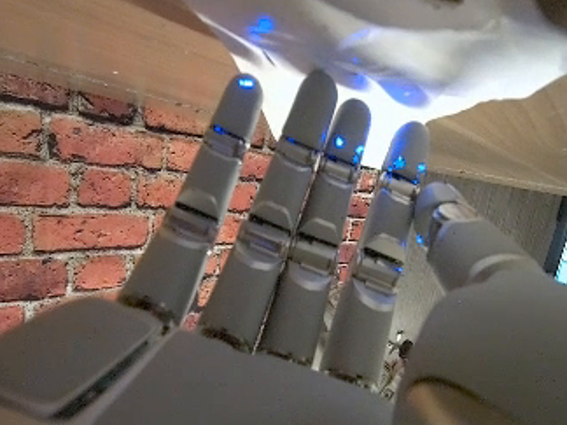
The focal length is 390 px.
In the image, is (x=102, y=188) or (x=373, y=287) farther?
(x=102, y=188)

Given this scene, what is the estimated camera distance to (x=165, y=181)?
31.03 inches

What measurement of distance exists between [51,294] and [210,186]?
0.685 metres

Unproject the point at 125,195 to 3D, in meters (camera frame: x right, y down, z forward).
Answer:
(-0.281, -0.024, 0.740)

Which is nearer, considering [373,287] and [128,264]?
[373,287]

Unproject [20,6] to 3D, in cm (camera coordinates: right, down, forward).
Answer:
(-10.3, -7.4, 17.5)

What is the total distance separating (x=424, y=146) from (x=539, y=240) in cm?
219.5

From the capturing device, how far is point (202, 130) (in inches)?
32.39

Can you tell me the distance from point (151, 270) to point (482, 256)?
0.081 m

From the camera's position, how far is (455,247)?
9.5 centimetres

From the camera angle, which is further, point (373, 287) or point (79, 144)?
point (79, 144)

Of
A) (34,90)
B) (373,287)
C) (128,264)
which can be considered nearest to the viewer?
(373,287)

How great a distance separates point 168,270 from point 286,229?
36 millimetres

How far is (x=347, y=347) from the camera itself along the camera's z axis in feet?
0.343

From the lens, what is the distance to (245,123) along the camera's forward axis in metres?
0.135

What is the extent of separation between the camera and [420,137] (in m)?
0.134

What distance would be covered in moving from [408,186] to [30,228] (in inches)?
26.82

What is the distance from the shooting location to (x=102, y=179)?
712mm

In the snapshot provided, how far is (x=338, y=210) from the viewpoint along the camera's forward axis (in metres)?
0.125

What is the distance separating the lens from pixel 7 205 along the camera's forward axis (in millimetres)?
629

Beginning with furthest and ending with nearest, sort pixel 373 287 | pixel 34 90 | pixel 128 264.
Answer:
pixel 128 264
pixel 34 90
pixel 373 287

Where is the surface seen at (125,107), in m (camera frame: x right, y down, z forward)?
(-0.265, -0.160, 0.718)

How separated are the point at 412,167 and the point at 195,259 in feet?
0.249
